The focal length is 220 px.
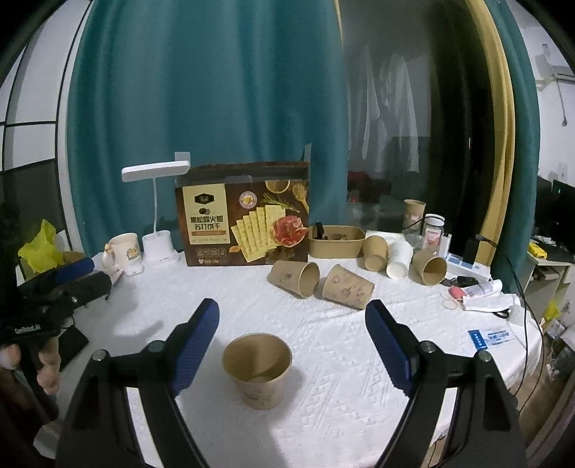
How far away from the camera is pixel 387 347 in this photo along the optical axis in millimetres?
82

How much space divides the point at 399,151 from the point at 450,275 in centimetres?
107.3

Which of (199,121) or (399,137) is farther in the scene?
(399,137)

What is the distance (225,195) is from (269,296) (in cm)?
25.0

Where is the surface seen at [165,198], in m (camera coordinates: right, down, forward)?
(-0.385, -0.131, 0.591)

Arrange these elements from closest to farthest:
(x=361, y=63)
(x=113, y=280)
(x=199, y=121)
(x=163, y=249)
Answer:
(x=113, y=280)
(x=199, y=121)
(x=163, y=249)
(x=361, y=63)

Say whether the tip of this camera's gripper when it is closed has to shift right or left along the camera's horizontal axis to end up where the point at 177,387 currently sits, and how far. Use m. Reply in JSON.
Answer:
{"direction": "left", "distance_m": 0.041}

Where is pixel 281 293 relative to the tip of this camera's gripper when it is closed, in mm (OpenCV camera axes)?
(-19, 74, 323)

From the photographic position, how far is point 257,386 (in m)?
0.18

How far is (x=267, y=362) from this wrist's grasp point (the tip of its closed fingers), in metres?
0.17

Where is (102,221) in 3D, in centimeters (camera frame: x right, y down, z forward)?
(-67.0, -6.8, 57.3)

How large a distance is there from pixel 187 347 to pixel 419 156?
1435 millimetres

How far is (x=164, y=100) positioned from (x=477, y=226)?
4.460 ft

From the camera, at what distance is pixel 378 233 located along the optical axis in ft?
1.92

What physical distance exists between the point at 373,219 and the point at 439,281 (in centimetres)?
81.2

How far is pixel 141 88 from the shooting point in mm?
423

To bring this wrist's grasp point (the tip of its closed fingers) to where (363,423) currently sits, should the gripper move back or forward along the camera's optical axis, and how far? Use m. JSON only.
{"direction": "forward", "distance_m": 0.057}

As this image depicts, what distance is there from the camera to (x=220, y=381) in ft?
0.82

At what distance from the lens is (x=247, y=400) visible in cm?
21.1

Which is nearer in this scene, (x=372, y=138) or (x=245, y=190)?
(x=245, y=190)

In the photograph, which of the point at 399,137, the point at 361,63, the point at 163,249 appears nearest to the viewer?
the point at 163,249

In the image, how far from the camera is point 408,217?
0.62 metres

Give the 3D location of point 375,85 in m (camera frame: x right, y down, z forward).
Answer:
(0.531, -0.963, 1.045)

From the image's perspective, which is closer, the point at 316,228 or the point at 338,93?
the point at 338,93

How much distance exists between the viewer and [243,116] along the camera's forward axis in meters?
0.53

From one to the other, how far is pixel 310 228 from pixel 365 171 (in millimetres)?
784

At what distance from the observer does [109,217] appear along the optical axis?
58.0 cm
